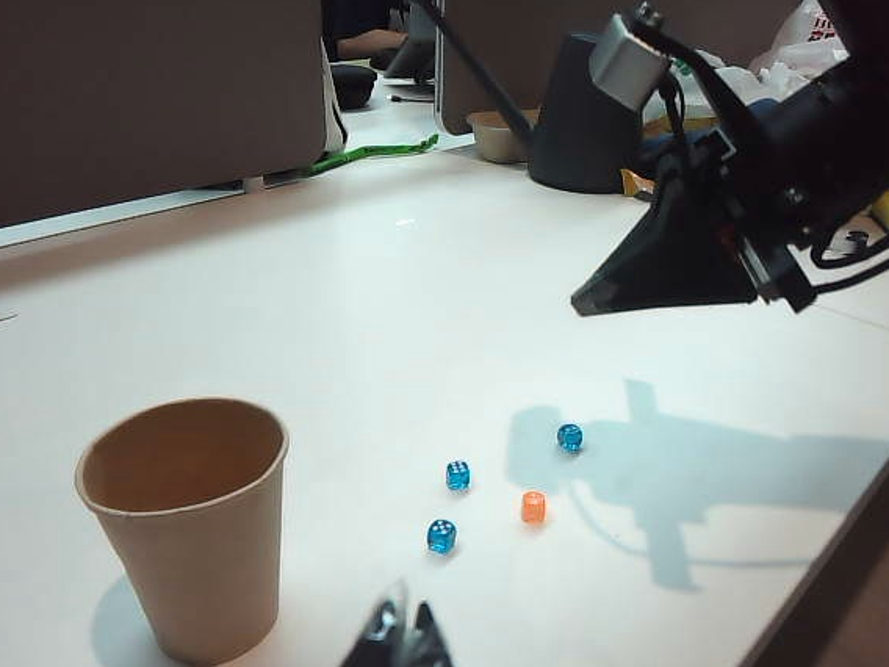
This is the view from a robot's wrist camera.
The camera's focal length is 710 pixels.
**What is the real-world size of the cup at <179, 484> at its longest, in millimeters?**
approx. 107 mm

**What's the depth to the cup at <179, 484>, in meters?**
approx. 0.311 m

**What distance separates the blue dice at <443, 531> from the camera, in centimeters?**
approx. 35.7 cm

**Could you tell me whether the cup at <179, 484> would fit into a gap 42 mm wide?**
nope

